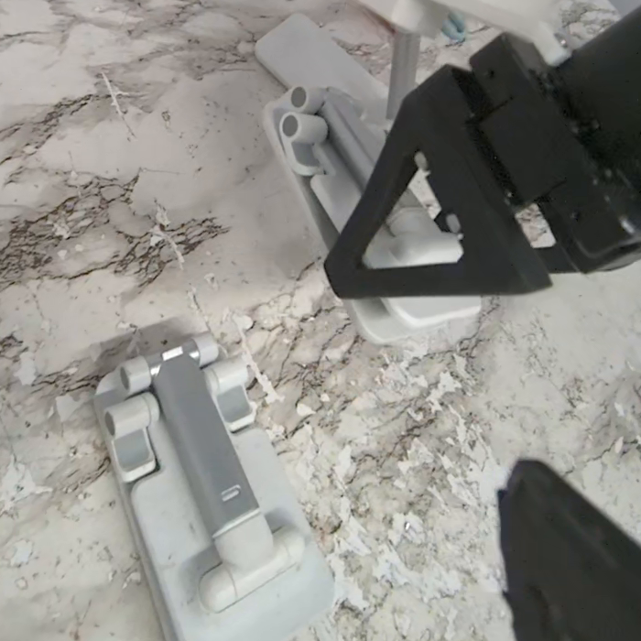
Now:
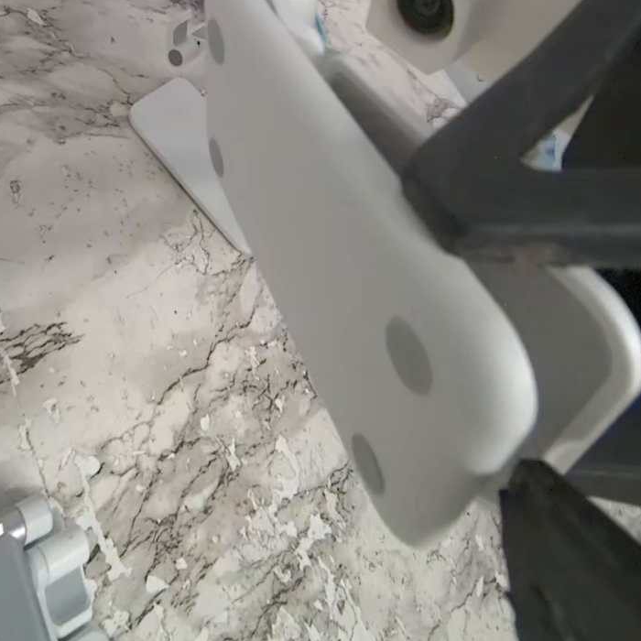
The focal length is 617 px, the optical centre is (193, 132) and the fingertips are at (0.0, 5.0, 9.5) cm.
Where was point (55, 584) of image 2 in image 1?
[224, 394]
